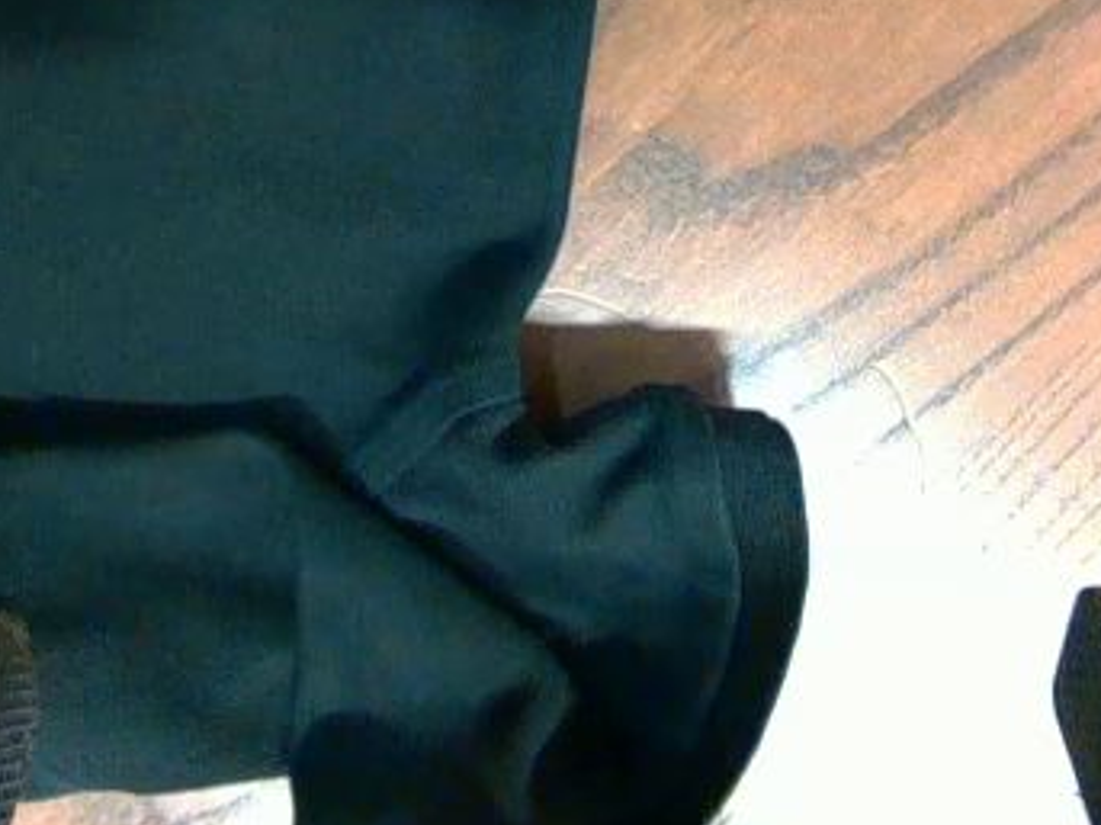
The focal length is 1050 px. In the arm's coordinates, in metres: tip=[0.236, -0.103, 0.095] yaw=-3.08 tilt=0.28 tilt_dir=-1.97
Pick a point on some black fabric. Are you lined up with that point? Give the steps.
Black fabric: at (56, 27)
Going straight down, the gripper lands at: (468, 386)
Gap right in the picture ≈ -0.070 m
Gap up in the picture ≈ 0.065 m
Picture right, in the arm's axes = (cos(yaw), sin(yaw)) = (cos(-3.08), sin(-3.08)) = (-0.998, -0.062)
Picture up, in the arm's axes = (-sin(yaw), cos(yaw)) = (0.062, -0.998)
Move = gap right × picture right + gap up × picture up = -0.070 × (-0.998, -0.062) + 0.065 × (0.062, -0.998) = (0.074, -0.061) m
Goal = tip + move = (0.236, -0.103) + (0.074, -0.061) = (0.310, -0.164) m
Length of the move = √(0.074² + (-0.061)²) = 0.096 m
Lined up (within 0.02 m)? 0.096 ≥ 0.02, so no
